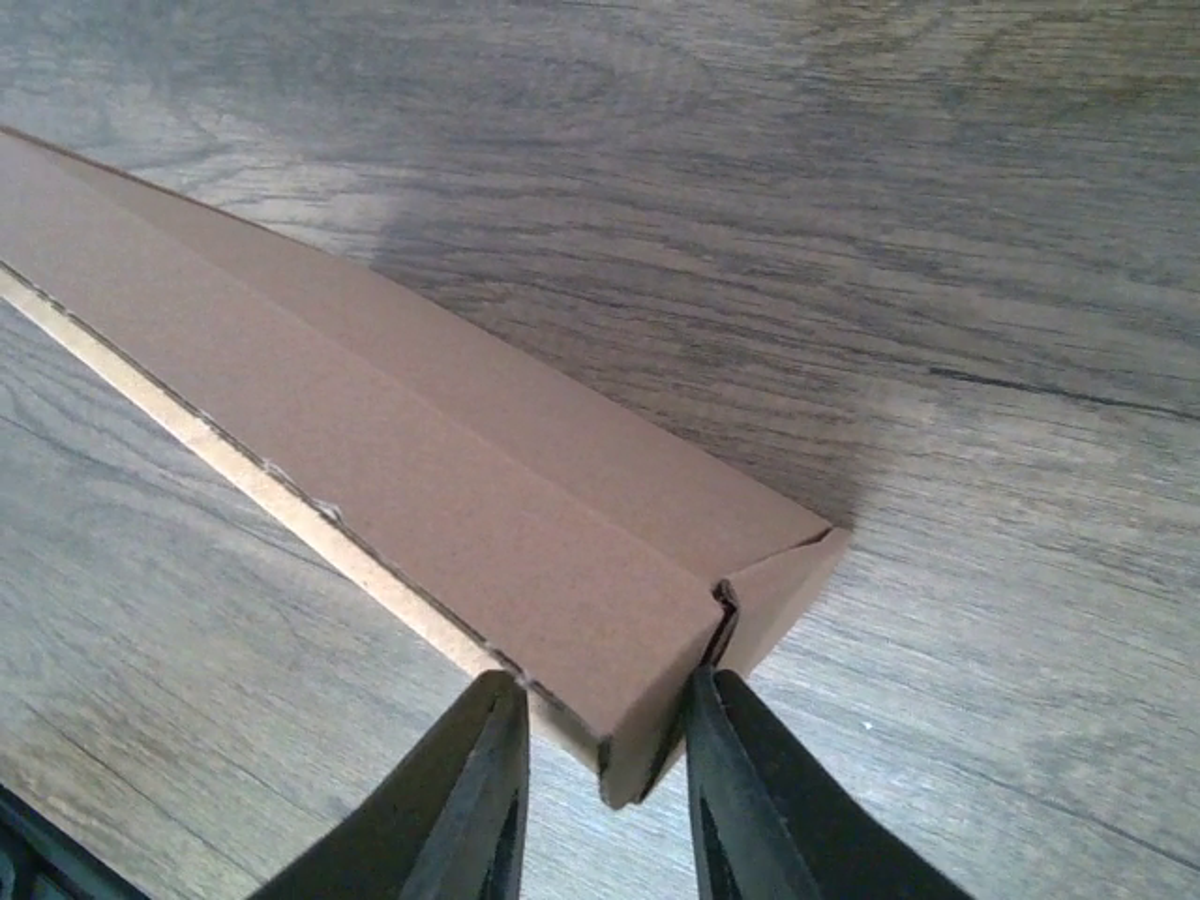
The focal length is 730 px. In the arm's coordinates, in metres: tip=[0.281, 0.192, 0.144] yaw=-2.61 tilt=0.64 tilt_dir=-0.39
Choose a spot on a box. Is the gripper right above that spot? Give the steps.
Box: pixel (559, 542)
Where the gripper would land: (608, 714)
Gap right in the image ≈ -0.012 m
Gap up in the image ≈ 0.022 m
Image right, in the arm's axes = (cos(yaw), sin(yaw)) = (cos(-2.61), sin(-2.61)) = (-0.862, -0.507)
Image up, in the arm's axes = (-sin(yaw), cos(yaw)) = (0.507, -0.862)
Move = gap right × image right + gap up × image up = -0.012 × (-0.862, -0.507) + 0.022 × (0.507, -0.862) = (0.021, -0.013) m
Target = tip + move = (0.281, 0.192) + (0.021, -0.013) = (0.302, 0.179) m
Length of the move = √(0.021² + (-0.013)²) = 0.025 m
Lined up (within 0.02 m)? 0.025 ≥ 0.02, so no
